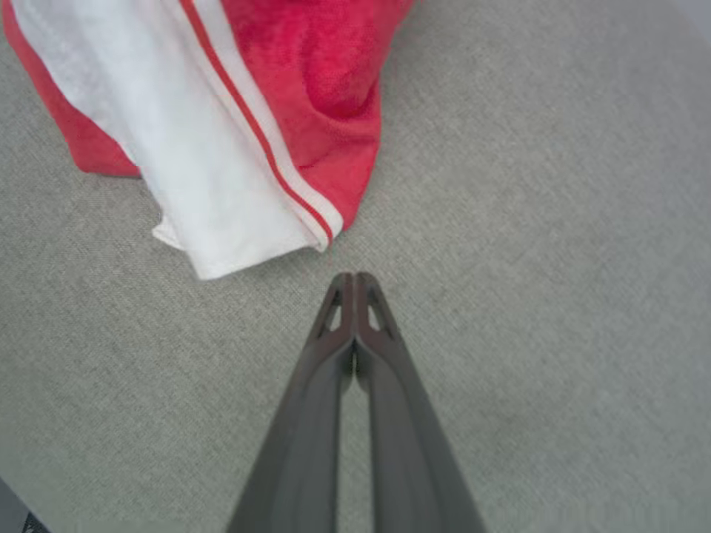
### For this image, determine the depth of the surface at (305, 143). Report lengths in meters.
0.143

### From the camera, how far is the surface at (501, 304), in meters?
0.178

### I want to know how far the surface at (657, 363) is from the camera. Report lengths in meters.
0.192

### Figure out whether the surface at (646, 369) or the surface at (4, 419) is nearer the camera.
surface at (4, 419)

### Find the distance between the surface at (581, 357) and the camera. Report lengths in meters.
0.183

